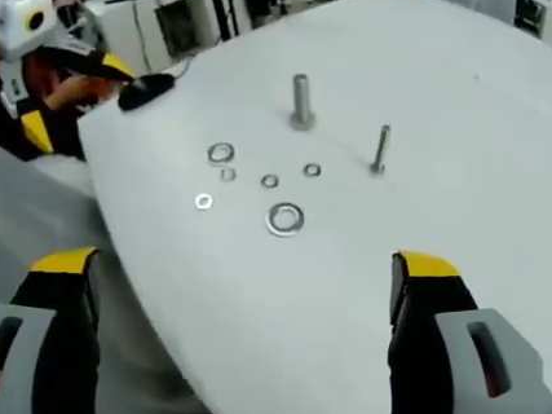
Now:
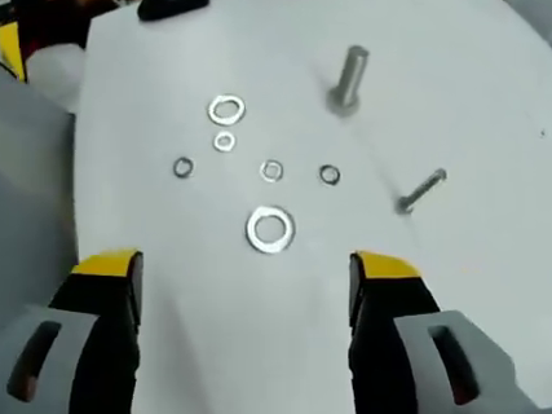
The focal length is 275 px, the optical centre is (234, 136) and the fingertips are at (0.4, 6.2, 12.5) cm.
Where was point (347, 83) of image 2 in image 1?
[300, 104]
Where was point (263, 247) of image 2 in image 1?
[284, 233]
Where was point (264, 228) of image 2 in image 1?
[279, 220]
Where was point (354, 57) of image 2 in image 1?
[298, 82]
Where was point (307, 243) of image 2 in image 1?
[316, 220]
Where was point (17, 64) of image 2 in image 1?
[48, 143]
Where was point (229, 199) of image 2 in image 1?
[245, 212]
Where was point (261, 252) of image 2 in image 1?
[284, 237]
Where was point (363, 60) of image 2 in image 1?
[305, 81]
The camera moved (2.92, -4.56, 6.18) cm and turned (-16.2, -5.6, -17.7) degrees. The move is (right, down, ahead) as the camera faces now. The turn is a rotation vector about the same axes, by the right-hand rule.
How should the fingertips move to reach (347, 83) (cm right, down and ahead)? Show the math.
In image 1: (300, 104)
Lens distortion: too large to triangulate
Depth by eye: about 21.6 cm
Right of the camera: about 9.6 cm
Down from the camera: about -4.5 cm
Offset = (right, down, depth) - fingertips = (9.6, -4.5, 21.6) - (0.4, 6.2, 12.5) = (9.2, -10.7, 9.1) cm
Between the fingers? no
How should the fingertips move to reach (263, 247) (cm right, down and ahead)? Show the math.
In image 1: (284, 233)
Lens distortion: small
Without the rotation = (284, 233) rotated by (16.2, 5.6, 17.7) degrees = (289, 167)
Parallax in y = 167 - 247 = -80 px
Pixels from centre = 167 - 136 = 31 px
Depth = (focal length * move down - pixels from centre * move ahead) / parallax = (275 * (-4.56) - 31 * 6.18) / (-80) = (-1254 - 191.58) / (-80) = -1445.58 / (-80) = 18.1 cm
Right of the camera: about 2.1 cm
Down from the camera: about 7.8 cm
Offset = (right, down, depth) - fingertips = (2.1, 7.8, 18.1) - (0.4, 6.2, 12.5) = (1.7, 1.6, 5.6) cm
Between the fingers? no
